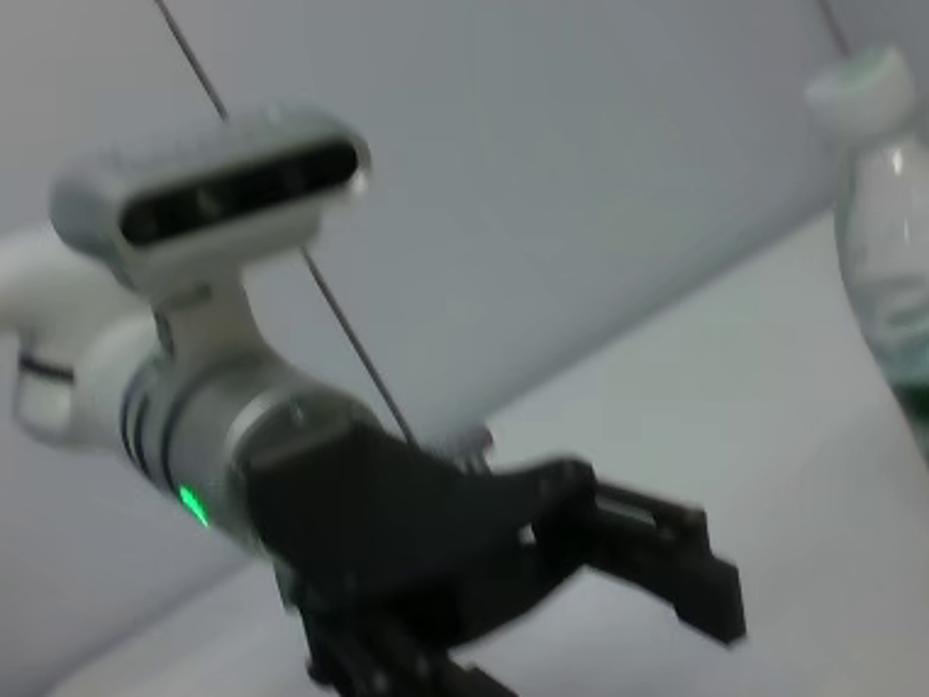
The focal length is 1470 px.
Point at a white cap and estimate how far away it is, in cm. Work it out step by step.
Pixel: (861, 101)
Opposite edges: (846, 62), (882, 134)
Size in the image = √((882 - 846)² + (134 - 62)²) = 80 px
True size ≈ 2.6 cm
Depth = focal length · true size / size in the image = 1470 · 2.6 / 80 = 47.8 cm
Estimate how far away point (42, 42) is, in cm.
79.2
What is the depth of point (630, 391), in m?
0.831
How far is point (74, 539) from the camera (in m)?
0.849
